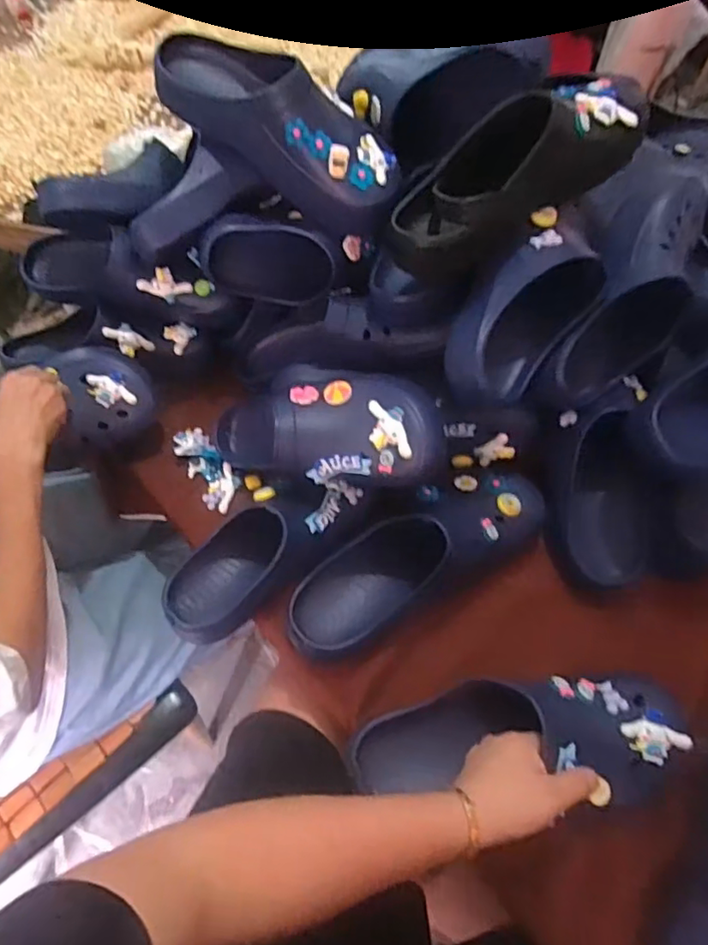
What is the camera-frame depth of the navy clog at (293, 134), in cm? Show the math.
Edges: (165, 38), (391, 208)
True size parallel to the image plane ≈ 30.4 cm
Size in pixels = √((391 - 165)² + (208 - 38)²) = 283 px
Focal length ≈ 580 px
Distance = focal length × true size / size in pixels = 580 × 30.4 / 283 = 62.3 cm
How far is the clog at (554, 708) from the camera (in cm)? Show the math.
Edges: (353, 740), (693, 740)
True size parallel to the image plane ≈ 29.6 cm
Size in pixels = 693 - 353 = 340 px
Distance = focal length × true size / size in pixels = 580 × 29.6 / 340 = 50.5 cm
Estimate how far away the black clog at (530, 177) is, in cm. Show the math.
Edges: (390, 257), (636, 86)
True size parallel to the image plane ≈ 28.9 cm
Size in pixels = √((636 - 390)² + (257 - 86)²) = 300 px
Distance = focal length × true size / size in pixels = 580 × 28.9 / 300 = 55.9 cm
